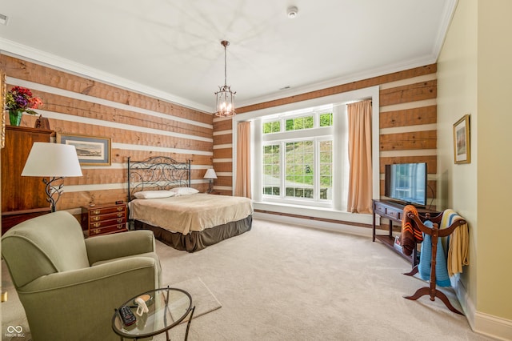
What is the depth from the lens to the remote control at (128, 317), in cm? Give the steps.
Opposite edges: (122, 305), (131, 325)
Physical size across the line of sight ~ 13.2 cm
Apparent size = sqrt((131 - 122)**2 + (325 - 305)**2) = 22 px
Focal length ~ 230 px
Distance = focal length * physical size / apparent size = 230 * 13.2 / 22 = 138.0 cm
